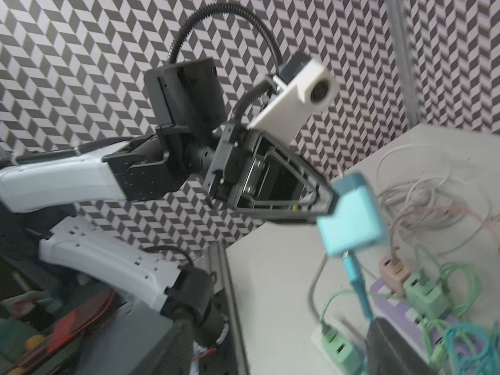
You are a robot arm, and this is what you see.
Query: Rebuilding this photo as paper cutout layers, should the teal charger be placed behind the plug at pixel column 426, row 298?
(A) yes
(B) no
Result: (B) no
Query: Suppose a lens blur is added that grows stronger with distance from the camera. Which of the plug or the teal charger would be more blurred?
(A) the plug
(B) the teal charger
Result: (A) the plug
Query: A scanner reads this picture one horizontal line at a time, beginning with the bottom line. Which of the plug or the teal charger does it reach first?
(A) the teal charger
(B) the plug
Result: (B) the plug
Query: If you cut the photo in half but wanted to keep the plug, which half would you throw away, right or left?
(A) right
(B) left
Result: (B) left
